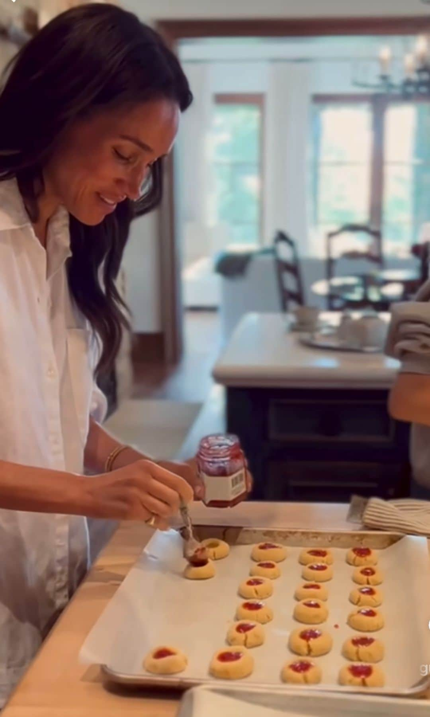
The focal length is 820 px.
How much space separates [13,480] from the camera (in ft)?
2.85

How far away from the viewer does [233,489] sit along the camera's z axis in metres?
0.99

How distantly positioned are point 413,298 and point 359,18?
4.23 metres

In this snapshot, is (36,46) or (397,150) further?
(397,150)

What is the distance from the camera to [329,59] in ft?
27.9

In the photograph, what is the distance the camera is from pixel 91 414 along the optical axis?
1245 millimetres

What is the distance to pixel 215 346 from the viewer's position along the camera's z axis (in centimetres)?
644

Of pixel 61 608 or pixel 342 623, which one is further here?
pixel 61 608

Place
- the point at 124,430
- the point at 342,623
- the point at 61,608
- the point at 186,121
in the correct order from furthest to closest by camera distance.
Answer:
the point at 186,121
the point at 124,430
the point at 61,608
the point at 342,623

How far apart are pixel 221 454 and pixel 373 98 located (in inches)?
326

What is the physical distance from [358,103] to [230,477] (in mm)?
8386

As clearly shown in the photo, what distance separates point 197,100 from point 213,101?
0.19 metres

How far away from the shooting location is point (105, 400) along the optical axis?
1.25 meters

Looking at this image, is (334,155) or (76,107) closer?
(76,107)

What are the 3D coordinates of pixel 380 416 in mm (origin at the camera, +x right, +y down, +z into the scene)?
(401, 142, 1993)

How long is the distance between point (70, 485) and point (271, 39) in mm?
4969

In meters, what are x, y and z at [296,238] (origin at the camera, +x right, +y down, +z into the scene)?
(0.91, -1.34, 9.10)

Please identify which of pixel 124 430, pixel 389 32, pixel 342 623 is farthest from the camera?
pixel 389 32

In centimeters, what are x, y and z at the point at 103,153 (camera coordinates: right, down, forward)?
(-13, -24, 96)

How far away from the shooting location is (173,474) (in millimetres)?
894

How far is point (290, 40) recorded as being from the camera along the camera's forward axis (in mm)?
5352

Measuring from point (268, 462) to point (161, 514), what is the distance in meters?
1.18

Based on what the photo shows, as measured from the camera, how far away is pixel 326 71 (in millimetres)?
8703
